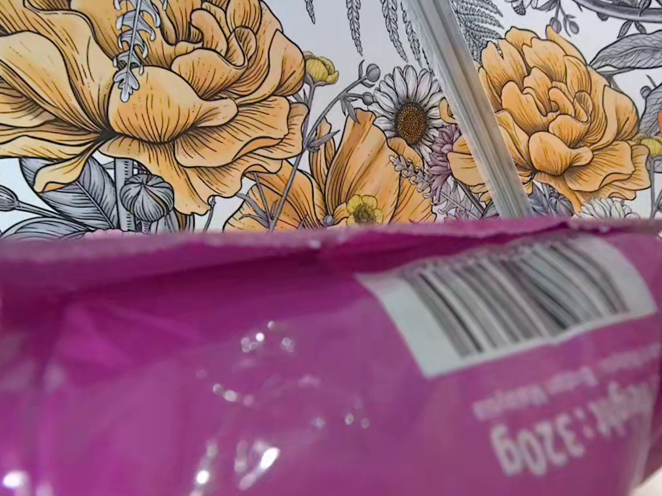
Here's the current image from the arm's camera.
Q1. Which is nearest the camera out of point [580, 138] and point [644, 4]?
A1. Point [644, 4]

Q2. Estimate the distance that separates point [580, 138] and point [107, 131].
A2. 21.5 inches

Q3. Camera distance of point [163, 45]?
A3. 21.8 inches

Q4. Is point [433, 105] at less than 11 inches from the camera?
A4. Nope

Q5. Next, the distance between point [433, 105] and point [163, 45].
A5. 13.5 inches

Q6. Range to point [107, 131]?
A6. 21.7 inches

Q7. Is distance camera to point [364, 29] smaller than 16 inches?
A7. Nope

